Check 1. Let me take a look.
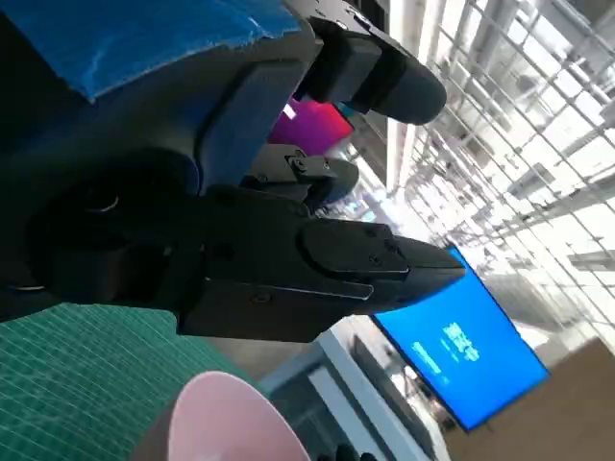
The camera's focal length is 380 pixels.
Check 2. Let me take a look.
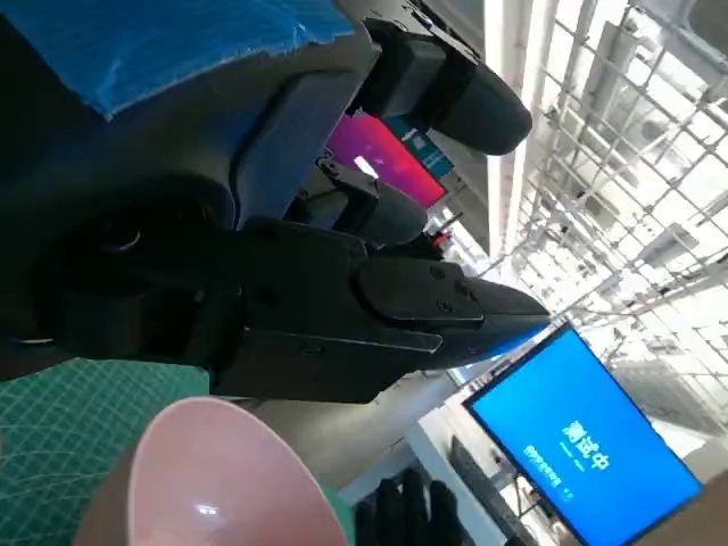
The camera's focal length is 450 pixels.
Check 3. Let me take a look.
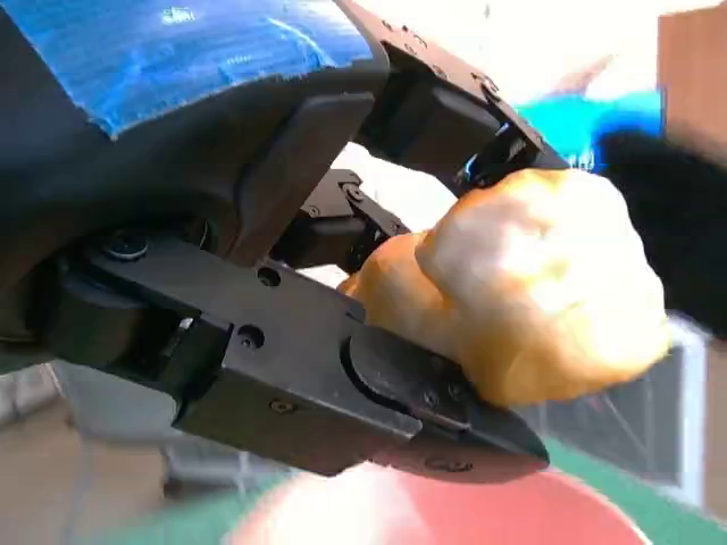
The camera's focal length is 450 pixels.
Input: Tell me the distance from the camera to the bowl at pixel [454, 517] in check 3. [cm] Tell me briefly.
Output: Roughly 29.7 cm.
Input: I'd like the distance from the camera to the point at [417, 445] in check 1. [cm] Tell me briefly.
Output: It's 104.3 cm away.
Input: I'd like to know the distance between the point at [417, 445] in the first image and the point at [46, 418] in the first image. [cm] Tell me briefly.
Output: Straight line: 102.5 cm.
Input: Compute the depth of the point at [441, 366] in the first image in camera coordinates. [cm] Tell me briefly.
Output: Roughly 117.5 cm from the viewpoint.
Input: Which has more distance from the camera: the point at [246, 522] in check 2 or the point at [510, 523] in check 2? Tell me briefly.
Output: I think the point at [510, 523] in check 2.
